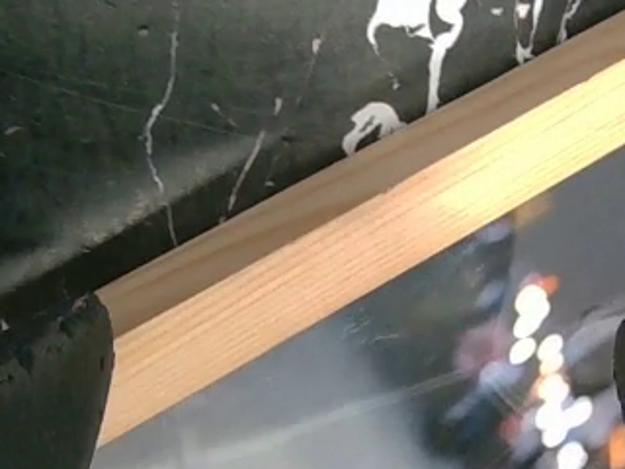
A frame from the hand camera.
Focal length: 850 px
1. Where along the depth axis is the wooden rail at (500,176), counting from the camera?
18.3 cm.
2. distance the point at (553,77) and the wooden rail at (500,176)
2.6 cm.
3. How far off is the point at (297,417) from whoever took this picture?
19.7 cm.
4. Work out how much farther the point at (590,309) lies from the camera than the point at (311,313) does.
4.2 cm.
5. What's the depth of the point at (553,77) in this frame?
18.5 cm.
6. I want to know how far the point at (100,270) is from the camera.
17.5 cm.
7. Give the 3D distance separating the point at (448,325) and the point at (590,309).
4.5 cm.
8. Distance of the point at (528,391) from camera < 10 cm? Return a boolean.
False
